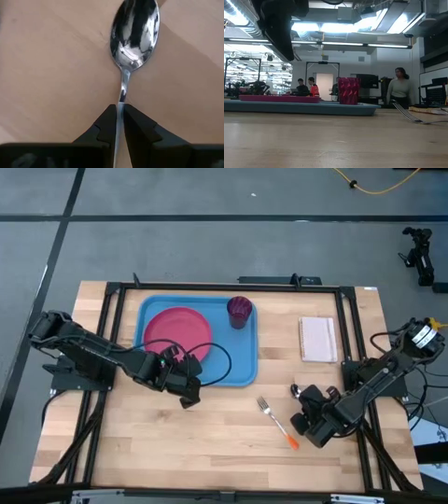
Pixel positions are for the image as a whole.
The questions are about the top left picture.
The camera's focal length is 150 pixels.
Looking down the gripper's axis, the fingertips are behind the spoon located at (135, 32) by 0.6 inches.
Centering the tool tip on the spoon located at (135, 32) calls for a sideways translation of 0.4 inches right.
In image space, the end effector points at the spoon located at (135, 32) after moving up.
